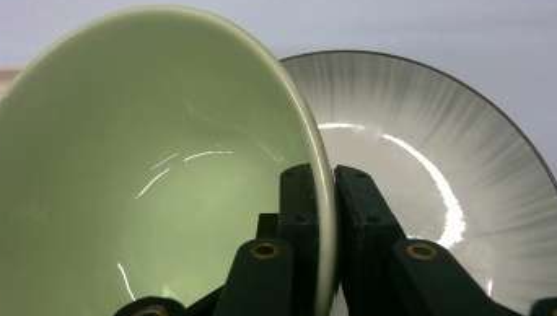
which one closer to camera, the spot at (x=360, y=25) or the spot at (x=523, y=38)?
spot at (x=523, y=38)
Point to the white plate. Answer 'can't see it' if you can't see it.
(x=451, y=189)
